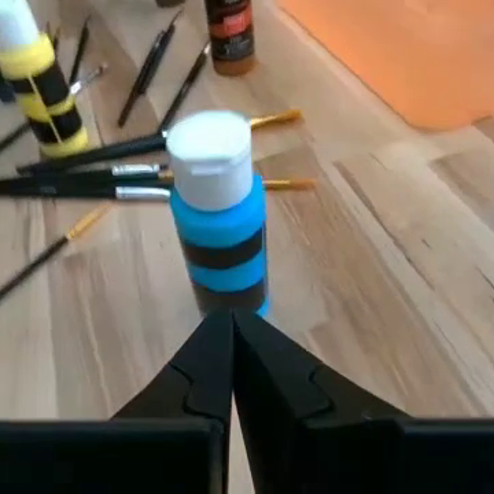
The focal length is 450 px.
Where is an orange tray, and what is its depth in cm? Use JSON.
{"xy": [461, 59], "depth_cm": 22.3}
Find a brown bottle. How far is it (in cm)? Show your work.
Location: (227, 61)
Edge pixels: (210, 38), (253, 35)
Apparent size = √((253 − 210)² + (38 − 35)²) = 43 px
Physical size ≈ 3.1 cm
Depth = focal length × physical size / apparent size = 450 × 3.1 / 43 = 32.4 cm
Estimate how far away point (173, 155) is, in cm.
13.5
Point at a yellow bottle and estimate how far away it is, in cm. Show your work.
Location: (25, 50)
Edge pixels: (11, 85), (58, 66)
Apparent size = √((58 − 11)² + (85 − 66)²) = 51 px
Physical size ≈ 3.0 cm
Depth = focal length × physical size / apparent size = 450 × 3.0 / 51 = 26.5 cm
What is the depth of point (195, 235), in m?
0.152
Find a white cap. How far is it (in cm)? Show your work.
Location: (210, 137)
Edge pixels: (207, 111), (212, 210)
Apparent size = √((212 − 207)² + (210 − 111)²) = 99 px
Physical size ≈ 3.2 cm
Depth = focal length × physical size / apparent size = 450 × 3.2 / 99 = 14.5 cm
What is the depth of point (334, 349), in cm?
19.3
